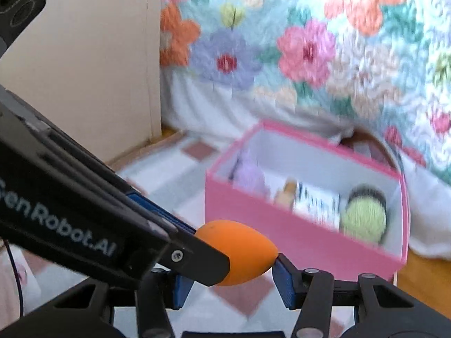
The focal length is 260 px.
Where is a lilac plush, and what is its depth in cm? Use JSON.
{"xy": [248, 180], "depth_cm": 40.5}
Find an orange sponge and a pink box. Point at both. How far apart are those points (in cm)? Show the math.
Orange sponge: at (252, 253), depth ~ 12.9 cm
Pink box: at (283, 150), depth ~ 48.1 cm
Gap in the image plane ~ 15.1 cm
Depth gap = 48.1 - 12.9 = 35.2 cm
Distance = sqrt(gap in the image plane**2 + depth gap**2) = sqrt(15.1**2 + 35.2**2) = 38.3 cm
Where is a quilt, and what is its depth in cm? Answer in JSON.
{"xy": [406, 50], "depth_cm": 28.2}
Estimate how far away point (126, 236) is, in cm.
6.5
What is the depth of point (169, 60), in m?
0.528
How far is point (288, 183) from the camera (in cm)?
46.7
